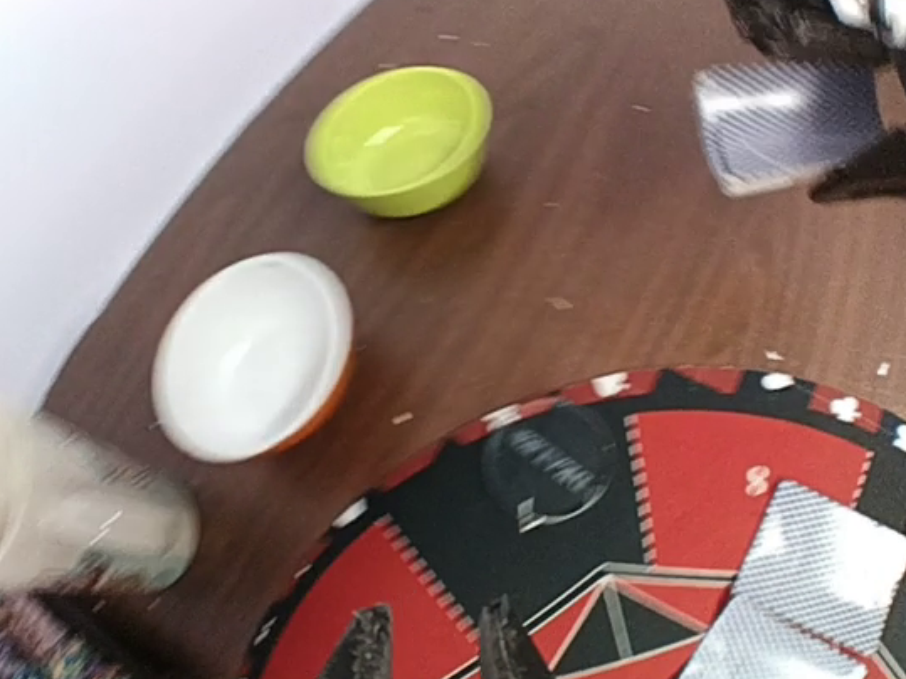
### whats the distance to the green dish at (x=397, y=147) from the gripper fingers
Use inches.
14

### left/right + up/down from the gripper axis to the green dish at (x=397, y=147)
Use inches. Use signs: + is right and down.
-1, -2

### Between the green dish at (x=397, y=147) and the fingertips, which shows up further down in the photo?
the fingertips

